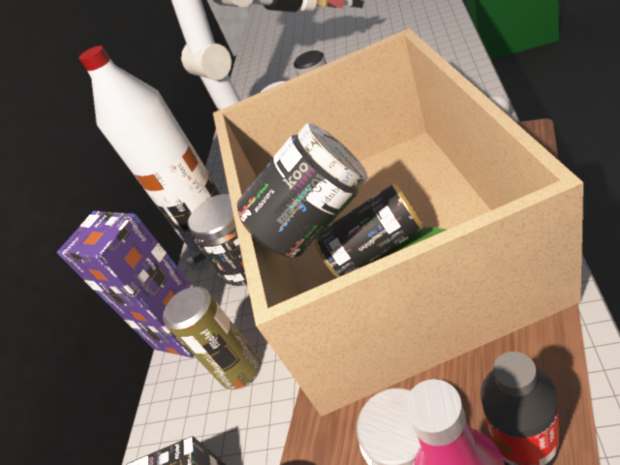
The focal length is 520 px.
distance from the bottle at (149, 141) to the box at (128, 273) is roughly 0.19 m
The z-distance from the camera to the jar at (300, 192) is 0.50 m.
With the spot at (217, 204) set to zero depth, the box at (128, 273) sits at -0.12 m.
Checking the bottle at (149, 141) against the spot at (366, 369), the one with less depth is the spot at (366, 369).
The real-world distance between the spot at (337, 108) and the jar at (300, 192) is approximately 0.31 m.
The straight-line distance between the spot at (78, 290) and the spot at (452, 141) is 0.57 m.
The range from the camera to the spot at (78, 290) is 0.78 m.
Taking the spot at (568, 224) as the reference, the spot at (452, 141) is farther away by 0.25 m.
